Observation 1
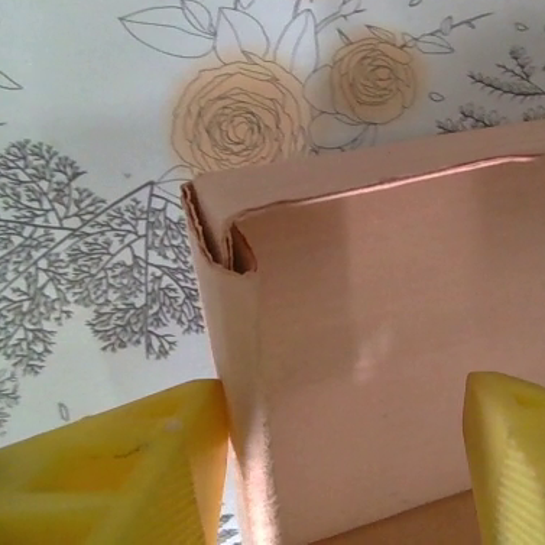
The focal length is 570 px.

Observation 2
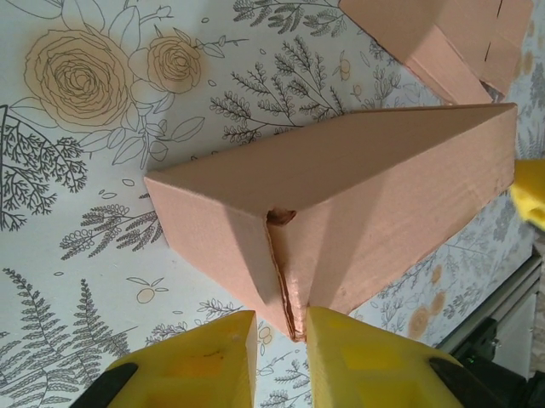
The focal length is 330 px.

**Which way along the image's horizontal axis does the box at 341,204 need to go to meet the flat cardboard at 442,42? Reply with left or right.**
right

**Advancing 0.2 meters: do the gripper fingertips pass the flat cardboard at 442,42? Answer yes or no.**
no

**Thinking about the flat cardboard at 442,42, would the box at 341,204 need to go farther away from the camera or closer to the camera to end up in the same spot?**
farther

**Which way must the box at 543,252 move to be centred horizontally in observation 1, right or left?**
left

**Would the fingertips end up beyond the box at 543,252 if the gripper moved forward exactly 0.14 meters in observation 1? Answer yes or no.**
yes

